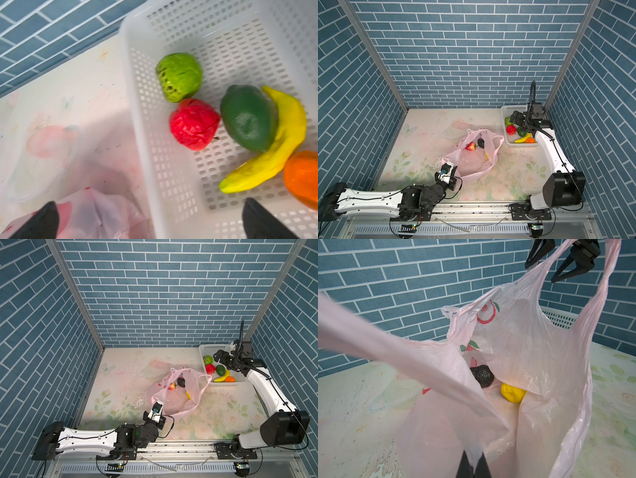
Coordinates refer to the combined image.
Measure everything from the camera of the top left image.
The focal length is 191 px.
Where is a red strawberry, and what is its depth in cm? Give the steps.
Position in the image: (194, 124)
Endpoints: (180, 144), (207, 104)
Size in pixels = sqrt((207 - 180)^2 + (144 - 104)^2) = 48 px
Physical size: about 6.7 cm
Distance from the camera = focal length * physical size / size in pixels = 191 * 6.7 / 48 = 26.7 cm
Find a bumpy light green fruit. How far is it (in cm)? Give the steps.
Position in the image: (179, 77)
Endpoints: (159, 83), (201, 68)
Size in pixels = sqrt((201 - 159)^2 + (83 - 68)^2) = 45 px
Physical size: about 6.9 cm
Distance from the camera = focal length * physical size / size in pixels = 191 * 6.9 / 45 = 29.3 cm
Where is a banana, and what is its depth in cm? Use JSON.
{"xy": [277, 147], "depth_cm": 24.8}
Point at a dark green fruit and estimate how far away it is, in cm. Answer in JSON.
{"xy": [249, 117], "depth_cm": 24.3}
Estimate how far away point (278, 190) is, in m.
0.261
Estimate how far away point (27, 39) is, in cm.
47.2
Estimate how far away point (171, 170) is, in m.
0.273
